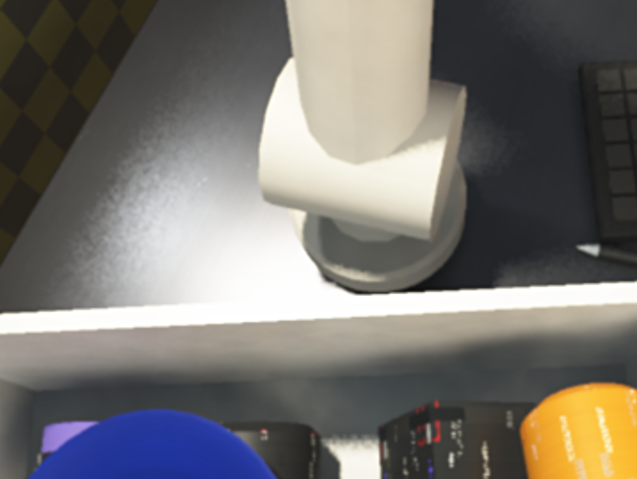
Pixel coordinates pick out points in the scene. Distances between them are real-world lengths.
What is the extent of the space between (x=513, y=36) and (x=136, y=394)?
36.6 cm

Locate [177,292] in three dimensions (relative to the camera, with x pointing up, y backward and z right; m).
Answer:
(-0.036, -0.609, -0.096)

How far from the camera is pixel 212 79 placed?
2.160 ft

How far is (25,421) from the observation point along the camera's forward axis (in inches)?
22.96

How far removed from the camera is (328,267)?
1.859ft

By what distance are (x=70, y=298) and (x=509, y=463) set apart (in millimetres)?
328

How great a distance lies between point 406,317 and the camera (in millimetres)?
419

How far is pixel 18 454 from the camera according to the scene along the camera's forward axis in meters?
0.572

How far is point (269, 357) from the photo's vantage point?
0.504 m

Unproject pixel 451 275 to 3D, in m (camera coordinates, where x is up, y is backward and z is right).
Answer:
(-0.024, -0.586, 0.089)

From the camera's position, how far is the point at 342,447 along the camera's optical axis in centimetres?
55.9

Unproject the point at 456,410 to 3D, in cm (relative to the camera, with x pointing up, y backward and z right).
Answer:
(-8.6, -44.4, 7.0)

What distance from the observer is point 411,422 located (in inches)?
18.45

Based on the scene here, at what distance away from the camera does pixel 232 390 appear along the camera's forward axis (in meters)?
0.580
